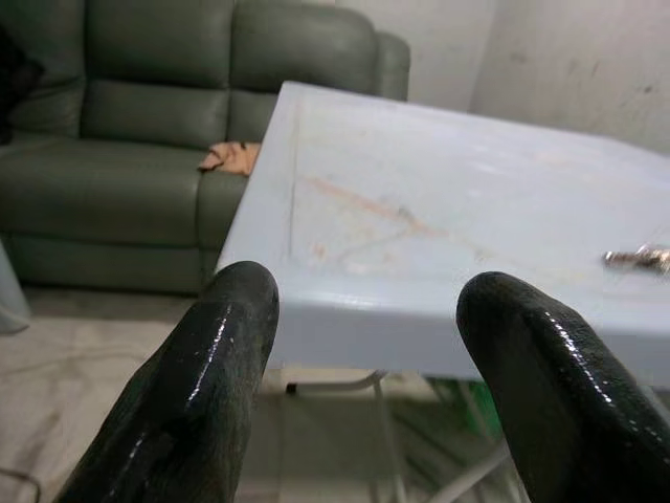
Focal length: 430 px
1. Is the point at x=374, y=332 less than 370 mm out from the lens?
Yes
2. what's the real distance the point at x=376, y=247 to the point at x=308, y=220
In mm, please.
52 mm
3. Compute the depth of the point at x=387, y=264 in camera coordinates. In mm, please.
Roughly 244 mm.
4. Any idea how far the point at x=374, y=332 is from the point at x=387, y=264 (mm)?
About 49 mm.
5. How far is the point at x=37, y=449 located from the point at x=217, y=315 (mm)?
That's roughly 1044 mm.
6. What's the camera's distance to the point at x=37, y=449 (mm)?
The camera is 852 mm from the point at x=37, y=449.
